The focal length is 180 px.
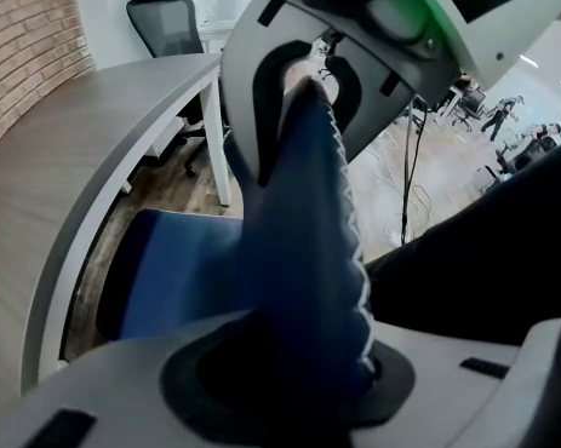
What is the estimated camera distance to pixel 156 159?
3.456 feet

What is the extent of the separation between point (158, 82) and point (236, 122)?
1.301ft

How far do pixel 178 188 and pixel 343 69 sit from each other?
1184mm

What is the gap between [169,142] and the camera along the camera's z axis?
3.644 feet

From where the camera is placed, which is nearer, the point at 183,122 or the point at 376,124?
the point at 376,124

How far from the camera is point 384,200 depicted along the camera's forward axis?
1.183 meters

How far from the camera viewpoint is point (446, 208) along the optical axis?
1236mm

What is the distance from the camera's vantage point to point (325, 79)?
2421 mm

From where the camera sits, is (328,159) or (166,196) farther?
(166,196)

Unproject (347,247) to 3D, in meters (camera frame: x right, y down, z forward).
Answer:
(0.027, 0.010, 0.072)

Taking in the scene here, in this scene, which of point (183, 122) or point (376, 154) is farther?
point (376, 154)

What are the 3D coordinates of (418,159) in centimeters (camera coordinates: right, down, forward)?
(143.6, -67.3, 155.5)

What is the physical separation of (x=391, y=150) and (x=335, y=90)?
1.425 m

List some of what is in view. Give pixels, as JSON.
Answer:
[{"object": "backrest", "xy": [301, 264]}]

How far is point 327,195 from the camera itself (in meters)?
0.085

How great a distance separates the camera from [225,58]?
68mm

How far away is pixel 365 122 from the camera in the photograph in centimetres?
8.7

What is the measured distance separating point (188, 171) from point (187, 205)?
24.0 cm
